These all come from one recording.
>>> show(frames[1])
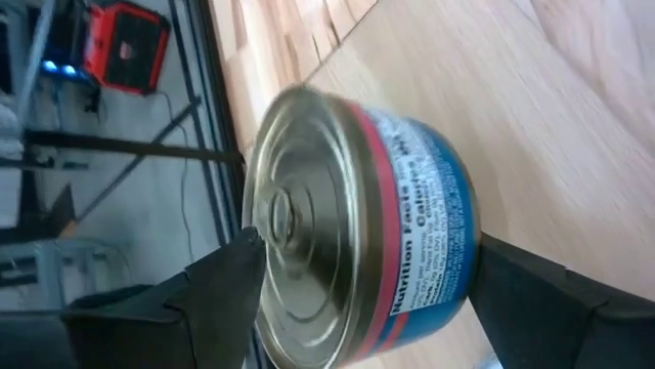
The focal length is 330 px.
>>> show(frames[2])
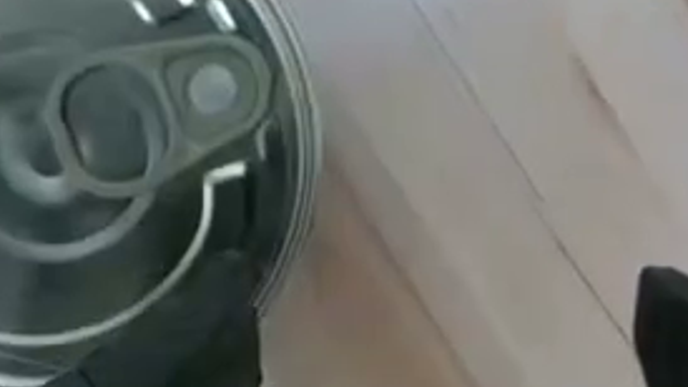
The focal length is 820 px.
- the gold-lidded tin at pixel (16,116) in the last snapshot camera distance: 0.12 m
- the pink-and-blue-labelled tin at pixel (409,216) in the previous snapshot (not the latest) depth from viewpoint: 0.09 m
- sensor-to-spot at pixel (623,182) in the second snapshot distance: 0.16 m
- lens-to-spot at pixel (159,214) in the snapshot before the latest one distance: 2.53 m
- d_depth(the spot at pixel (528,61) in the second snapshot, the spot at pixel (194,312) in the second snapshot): 0.07 m
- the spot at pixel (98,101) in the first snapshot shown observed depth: 3.20 m
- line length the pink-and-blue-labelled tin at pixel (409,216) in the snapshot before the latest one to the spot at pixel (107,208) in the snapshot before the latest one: 3.76 m
